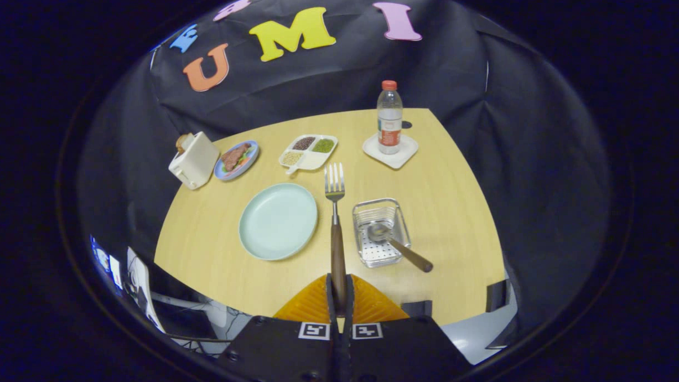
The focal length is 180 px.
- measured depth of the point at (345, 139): 55.3 cm
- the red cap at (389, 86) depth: 30.4 cm
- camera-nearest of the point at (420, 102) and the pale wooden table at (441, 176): the pale wooden table at (441, 176)
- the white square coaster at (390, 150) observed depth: 45.0 cm
